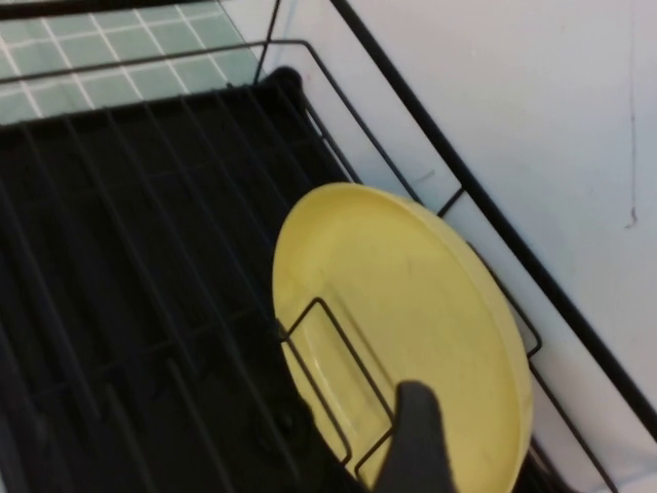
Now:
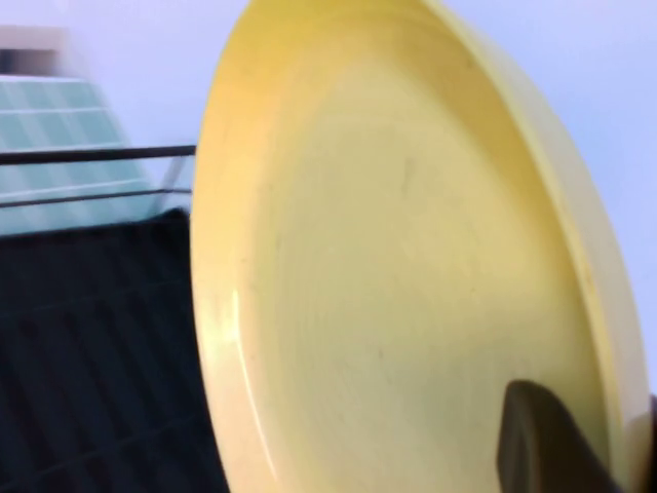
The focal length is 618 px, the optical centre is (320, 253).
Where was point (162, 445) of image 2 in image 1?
[271, 319]
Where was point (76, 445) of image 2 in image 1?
[180, 321]
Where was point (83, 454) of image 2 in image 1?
[188, 330]
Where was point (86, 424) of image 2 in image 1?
[189, 300]
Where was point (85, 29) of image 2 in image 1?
out of view
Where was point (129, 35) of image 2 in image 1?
out of view
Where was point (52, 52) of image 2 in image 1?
out of view
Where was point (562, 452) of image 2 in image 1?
on the gripper
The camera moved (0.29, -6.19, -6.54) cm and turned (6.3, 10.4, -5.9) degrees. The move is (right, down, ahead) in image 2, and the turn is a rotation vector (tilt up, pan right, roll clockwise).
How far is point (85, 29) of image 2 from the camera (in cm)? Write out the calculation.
Match in image 1: out of view, so can't triangulate
Depth ~ 67.6 cm
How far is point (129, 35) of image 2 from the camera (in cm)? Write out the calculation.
Match in image 1: out of view, so can't triangulate
Depth ~ 61.4 cm
